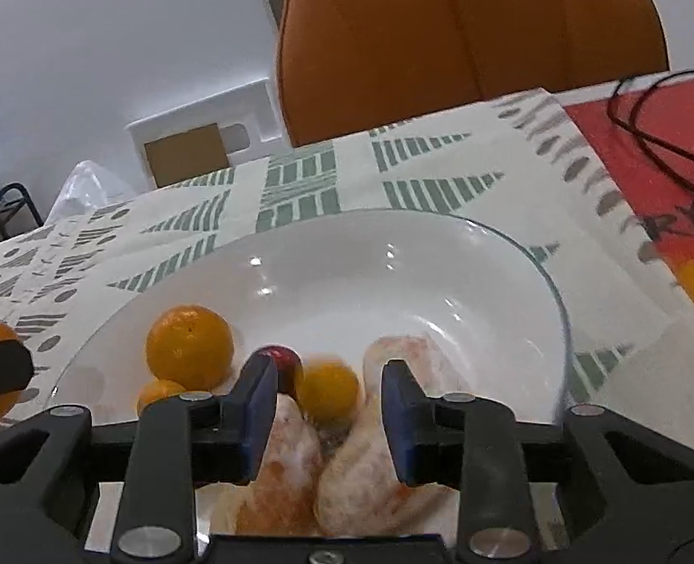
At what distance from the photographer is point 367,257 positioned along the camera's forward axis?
276 mm

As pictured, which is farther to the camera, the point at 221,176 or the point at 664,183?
the point at 221,176

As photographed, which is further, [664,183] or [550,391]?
[664,183]

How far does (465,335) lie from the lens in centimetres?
23.0

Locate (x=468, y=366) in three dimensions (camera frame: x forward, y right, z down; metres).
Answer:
(0.221, 0.046, 0.032)

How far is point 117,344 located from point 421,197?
0.198 meters

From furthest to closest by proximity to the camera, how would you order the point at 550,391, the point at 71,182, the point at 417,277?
the point at 71,182
the point at 417,277
the point at 550,391

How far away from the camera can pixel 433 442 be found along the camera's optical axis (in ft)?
0.315

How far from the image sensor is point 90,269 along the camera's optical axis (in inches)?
16.26

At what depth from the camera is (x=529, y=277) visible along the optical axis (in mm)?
213

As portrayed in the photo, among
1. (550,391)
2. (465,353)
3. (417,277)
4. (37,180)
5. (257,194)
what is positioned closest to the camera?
(550,391)

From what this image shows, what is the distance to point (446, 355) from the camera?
0.229 metres

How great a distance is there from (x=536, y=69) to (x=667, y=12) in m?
0.688

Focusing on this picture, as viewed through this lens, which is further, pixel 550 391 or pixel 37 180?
pixel 37 180

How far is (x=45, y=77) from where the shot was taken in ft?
5.297

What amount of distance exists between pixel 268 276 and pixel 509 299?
0.400 ft

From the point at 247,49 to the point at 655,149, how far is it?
145.9cm

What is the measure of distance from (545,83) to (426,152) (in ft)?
1.206

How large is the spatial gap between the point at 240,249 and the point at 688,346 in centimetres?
20.8

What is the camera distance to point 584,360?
0.213m

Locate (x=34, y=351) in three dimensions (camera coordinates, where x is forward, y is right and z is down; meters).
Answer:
(0.337, -0.195, 0.047)

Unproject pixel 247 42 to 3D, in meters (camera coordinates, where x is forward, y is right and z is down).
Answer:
(1.576, -0.279, -0.673)

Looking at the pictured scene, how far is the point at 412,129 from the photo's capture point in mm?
460
